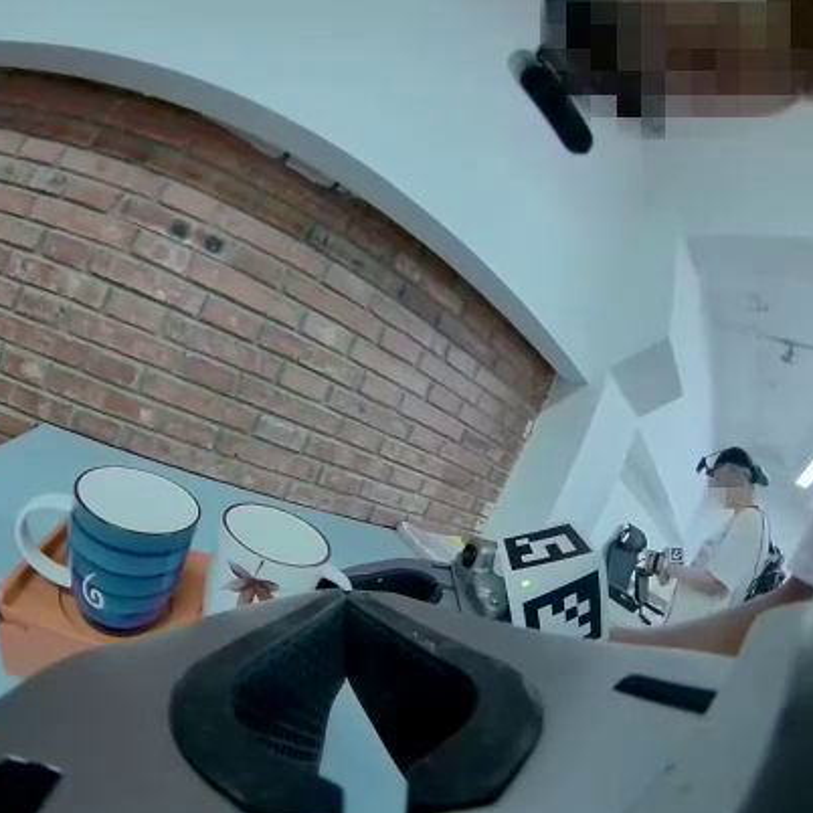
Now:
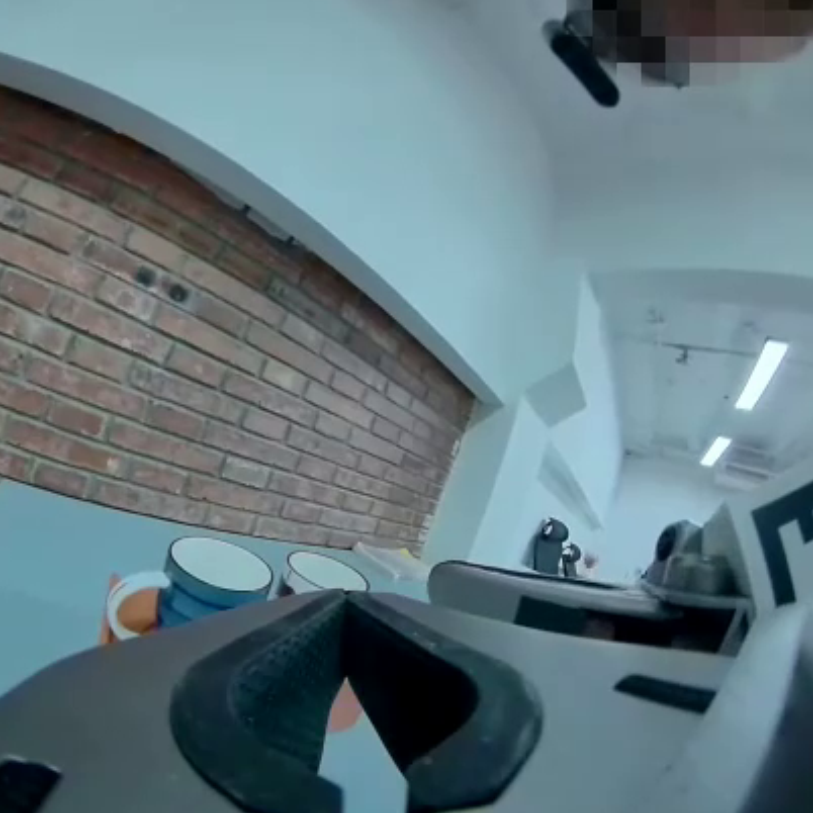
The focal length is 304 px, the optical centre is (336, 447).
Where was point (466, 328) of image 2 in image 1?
[542, 286]
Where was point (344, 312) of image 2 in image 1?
[399, 263]
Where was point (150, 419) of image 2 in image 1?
[183, 371]
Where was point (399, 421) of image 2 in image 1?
[461, 391]
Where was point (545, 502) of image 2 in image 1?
[625, 505]
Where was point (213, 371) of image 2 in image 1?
[248, 323]
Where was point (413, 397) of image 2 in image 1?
[479, 365]
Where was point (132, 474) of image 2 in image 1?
[164, 425]
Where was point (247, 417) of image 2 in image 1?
[285, 374]
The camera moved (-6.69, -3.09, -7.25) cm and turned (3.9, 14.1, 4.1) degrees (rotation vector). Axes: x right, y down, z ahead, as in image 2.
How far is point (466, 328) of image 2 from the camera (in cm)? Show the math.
Same point in image 1: (542, 286)
Lens distortion: too large to triangulate
Depth ≈ 80.7 cm
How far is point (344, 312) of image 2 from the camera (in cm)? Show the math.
Same point in image 1: (399, 263)
Lens distortion: too large to triangulate
Depth ≈ 72.6 cm
